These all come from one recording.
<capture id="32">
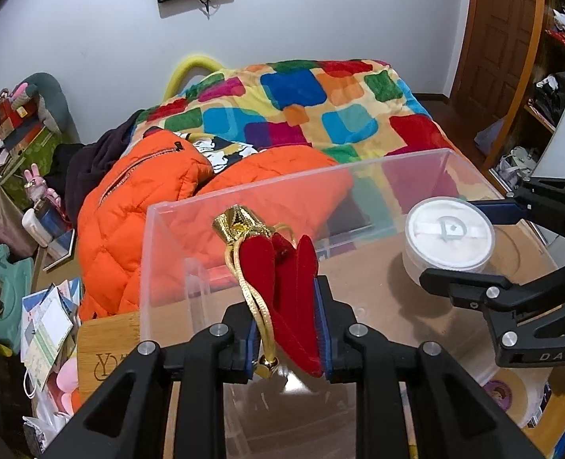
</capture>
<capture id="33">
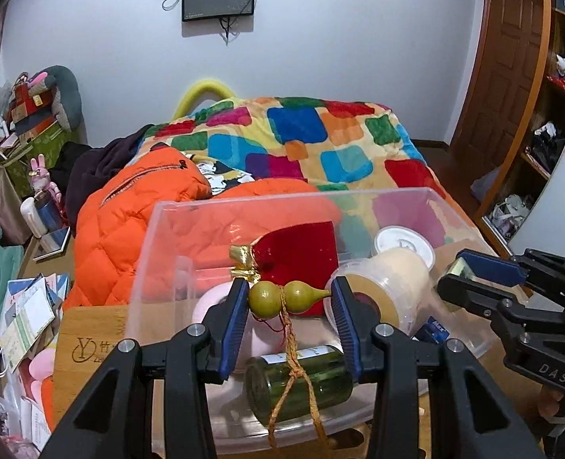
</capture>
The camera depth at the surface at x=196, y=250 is 191 millimeters.
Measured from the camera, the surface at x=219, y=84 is 1250 millimeters away.
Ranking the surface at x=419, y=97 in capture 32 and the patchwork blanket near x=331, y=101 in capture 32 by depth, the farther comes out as the surface at x=419, y=97 in capture 32.
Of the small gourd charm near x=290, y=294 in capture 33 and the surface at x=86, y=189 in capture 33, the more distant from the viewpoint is the surface at x=86, y=189 in capture 33.
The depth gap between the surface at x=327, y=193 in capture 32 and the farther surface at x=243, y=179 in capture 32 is 94 millimeters.
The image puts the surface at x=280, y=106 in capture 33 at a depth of 686 millimeters.
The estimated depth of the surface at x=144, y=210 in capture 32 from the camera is 235 millimeters.
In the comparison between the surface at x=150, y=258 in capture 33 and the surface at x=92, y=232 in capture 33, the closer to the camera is the surface at x=150, y=258 in capture 33.
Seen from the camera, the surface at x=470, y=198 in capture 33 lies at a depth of 1415 millimeters.
